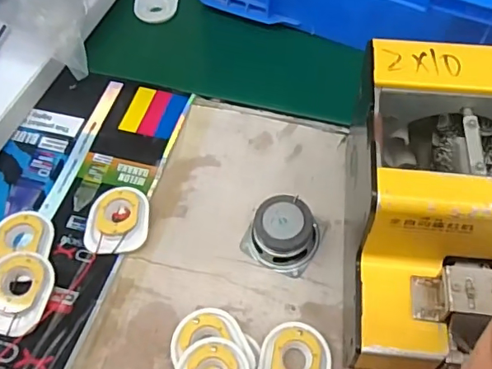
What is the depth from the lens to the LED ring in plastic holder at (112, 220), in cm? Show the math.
Opposite edges: (116, 187), (116, 254)
Physical span across the view ≈ 5.5 cm
Span in the image = 254 - 187 = 67 px
Focal length ≈ 510 px
Depth = focal length × physical span / span in the image = 510 × 5.5 / 67 = 41.9 cm
